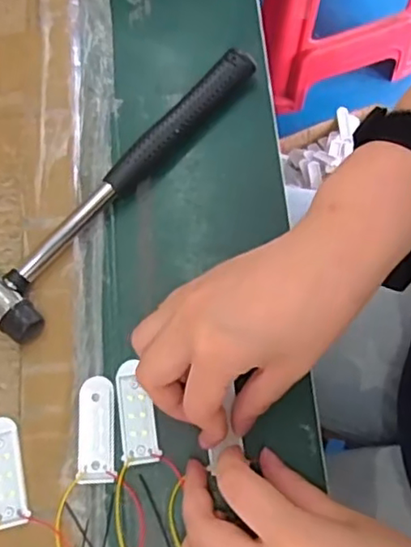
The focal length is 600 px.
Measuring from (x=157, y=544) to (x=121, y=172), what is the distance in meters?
0.218

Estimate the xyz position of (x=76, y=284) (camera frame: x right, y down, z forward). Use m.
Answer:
(-0.080, 0.007, 0.372)

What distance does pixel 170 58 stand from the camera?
1.380ft

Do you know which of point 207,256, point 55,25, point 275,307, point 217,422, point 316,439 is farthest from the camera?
point 55,25

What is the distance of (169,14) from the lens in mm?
432

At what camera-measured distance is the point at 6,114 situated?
0.403m

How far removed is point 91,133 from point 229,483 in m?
0.244

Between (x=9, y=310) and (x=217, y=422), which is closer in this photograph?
(x=217, y=422)

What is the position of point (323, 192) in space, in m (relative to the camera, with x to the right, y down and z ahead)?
(0.058, -0.040, 0.297)

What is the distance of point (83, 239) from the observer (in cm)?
38.0

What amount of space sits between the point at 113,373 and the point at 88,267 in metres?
0.069

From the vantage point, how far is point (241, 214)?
38.8cm

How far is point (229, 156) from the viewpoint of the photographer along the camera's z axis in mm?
394

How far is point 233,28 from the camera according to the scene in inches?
16.76

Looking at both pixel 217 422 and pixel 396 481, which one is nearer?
pixel 217 422

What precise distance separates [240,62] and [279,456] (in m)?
0.252

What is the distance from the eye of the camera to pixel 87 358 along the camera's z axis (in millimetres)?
358

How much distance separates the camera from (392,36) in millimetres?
1135

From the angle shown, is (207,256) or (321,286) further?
(207,256)

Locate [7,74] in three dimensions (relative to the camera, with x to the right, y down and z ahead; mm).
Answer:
(-137, -138, 410)

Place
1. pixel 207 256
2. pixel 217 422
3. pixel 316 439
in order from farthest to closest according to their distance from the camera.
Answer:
1. pixel 207 256
2. pixel 316 439
3. pixel 217 422

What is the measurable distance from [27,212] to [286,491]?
0.229 meters

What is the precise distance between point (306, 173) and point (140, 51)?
0.727 metres
